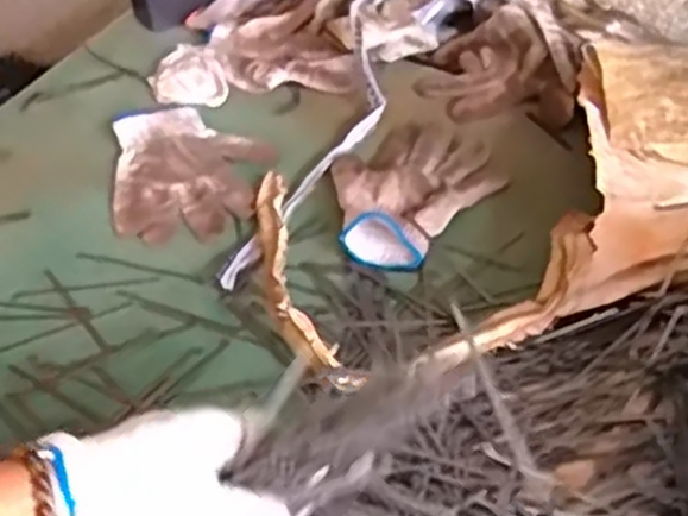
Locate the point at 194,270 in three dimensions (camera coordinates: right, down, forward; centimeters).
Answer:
(-11.8, 1.0, 70.4)

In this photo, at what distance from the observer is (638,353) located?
2.002 feet

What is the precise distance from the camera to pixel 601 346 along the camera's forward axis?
615 mm

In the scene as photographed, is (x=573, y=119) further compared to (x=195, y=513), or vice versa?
(x=573, y=119)

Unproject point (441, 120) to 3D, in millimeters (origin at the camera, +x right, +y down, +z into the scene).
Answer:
(92, -130, 836)

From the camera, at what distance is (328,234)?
2.386 ft

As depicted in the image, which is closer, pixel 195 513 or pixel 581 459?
pixel 195 513

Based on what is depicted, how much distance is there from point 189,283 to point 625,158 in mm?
369

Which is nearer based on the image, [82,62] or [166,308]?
[166,308]

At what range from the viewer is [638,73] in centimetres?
76.6

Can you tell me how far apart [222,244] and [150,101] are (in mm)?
219

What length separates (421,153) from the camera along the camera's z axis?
0.789m

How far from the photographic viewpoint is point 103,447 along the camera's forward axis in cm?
38.2

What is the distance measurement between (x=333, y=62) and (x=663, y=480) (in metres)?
0.535

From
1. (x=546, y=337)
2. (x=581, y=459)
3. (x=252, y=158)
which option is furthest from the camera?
(x=252, y=158)

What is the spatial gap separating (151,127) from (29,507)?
53.2 cm

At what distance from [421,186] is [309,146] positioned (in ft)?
0.405

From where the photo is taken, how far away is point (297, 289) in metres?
0.682

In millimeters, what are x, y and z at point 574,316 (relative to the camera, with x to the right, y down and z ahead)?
(164, 42, 623)

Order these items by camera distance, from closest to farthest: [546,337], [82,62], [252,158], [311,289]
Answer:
[546,337]
[311,289]
[252,158]
[82,62]

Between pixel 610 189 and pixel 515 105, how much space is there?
21.3 cm

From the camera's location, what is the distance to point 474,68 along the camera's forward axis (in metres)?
0.890

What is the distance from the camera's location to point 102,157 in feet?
2.677
